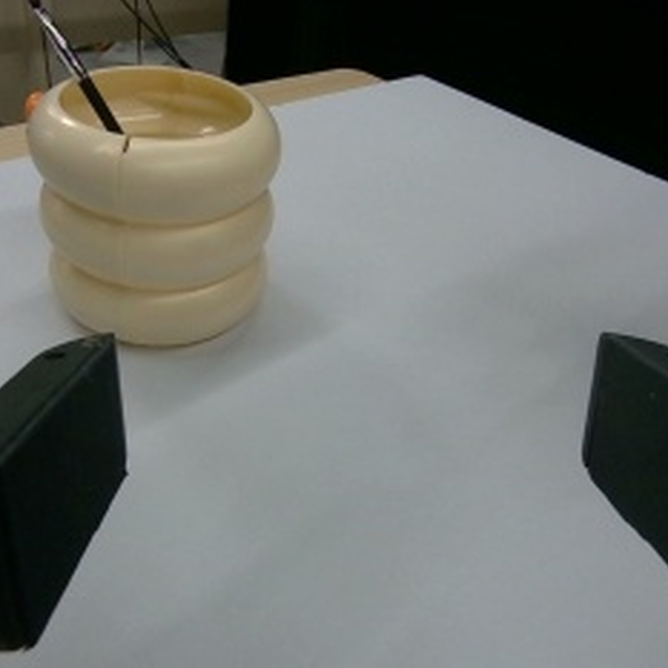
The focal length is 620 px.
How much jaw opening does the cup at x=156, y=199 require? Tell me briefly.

That'd be about 9.7cm.

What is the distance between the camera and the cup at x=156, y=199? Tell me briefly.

Roughly 22.9cm.

